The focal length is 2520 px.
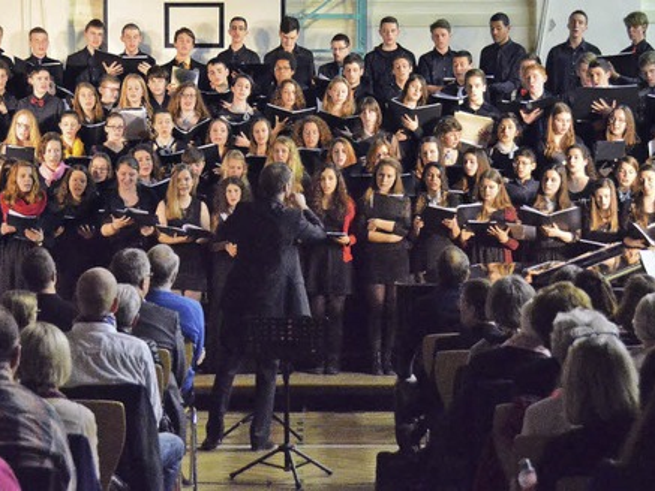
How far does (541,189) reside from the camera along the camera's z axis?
15192 millimetres

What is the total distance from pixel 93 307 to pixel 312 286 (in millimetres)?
6520

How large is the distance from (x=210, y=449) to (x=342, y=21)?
941cm

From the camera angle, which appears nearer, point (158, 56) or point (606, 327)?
point (606, 327)

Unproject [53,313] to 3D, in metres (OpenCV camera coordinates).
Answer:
(-1.07, 0.27, 9.84)

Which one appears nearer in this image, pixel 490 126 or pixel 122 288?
pixel 122 288

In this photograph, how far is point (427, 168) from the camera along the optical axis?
15095 millimetres

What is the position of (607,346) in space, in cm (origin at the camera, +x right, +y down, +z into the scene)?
(64, 23, 580)

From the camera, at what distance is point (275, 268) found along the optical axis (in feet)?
40.7

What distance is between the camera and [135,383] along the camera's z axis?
732 cm

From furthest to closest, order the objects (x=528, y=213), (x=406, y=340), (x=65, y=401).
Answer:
(x=528, y=213) → (x=406, y=340) → (x=65, y=401)

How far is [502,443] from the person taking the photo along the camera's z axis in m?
7.11

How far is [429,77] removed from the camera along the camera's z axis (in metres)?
18.4

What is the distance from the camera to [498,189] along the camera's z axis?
14909mm

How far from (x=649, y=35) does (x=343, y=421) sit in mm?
8681

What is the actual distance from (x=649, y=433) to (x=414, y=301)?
681 cm

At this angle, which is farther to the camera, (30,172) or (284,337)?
(30,172)

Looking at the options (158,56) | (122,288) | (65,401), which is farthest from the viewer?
(158,56)

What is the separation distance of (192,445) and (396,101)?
20.8 ft

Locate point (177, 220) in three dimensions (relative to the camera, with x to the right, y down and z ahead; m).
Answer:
(-0.88, -0.14, 14.69)

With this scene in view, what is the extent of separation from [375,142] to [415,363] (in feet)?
16.6

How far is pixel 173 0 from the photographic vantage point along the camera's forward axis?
69.8 feet

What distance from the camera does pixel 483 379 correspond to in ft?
25.7
